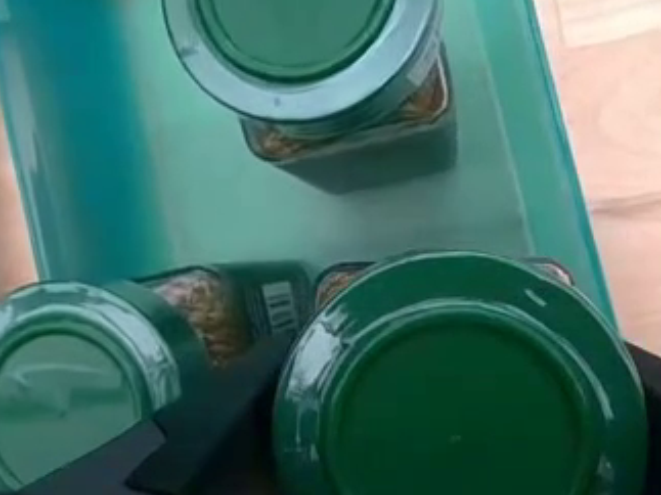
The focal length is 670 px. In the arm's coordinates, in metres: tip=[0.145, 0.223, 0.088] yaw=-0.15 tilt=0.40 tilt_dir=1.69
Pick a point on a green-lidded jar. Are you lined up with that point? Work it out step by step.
Green-lidded jar: pixel (461, 410)
Going straight down, the gripper lands at: (430, 369)
Error right in the image ≈ 0.004 m
Error up in the image ≈ 0.000 m
Image right, in the arm's axes = (cos(yaw), sin(yaw)) = (cos(-0.15), sin(-0.15)) = (0.989, -0.149)
Image up, in the arm's axes = (-sin(yaw), cos(yaw)) = (0.149, 0.989)
Move = error right * image right + error up * image up = 0.004 * (0.989, -0.149) + 0.000 * (0.149, 0.989) = (0.004, -0.001) m
Goal = tip + move = (0.145, 0.223) + (0.004, -0.001) = (0.149, 0.222) m
Distance to move = sqrt(0.004^2 + (-0.001)^2) = 0.004 m
Lined up (within 0.02 m)? 0.004 < 0.02, so yes
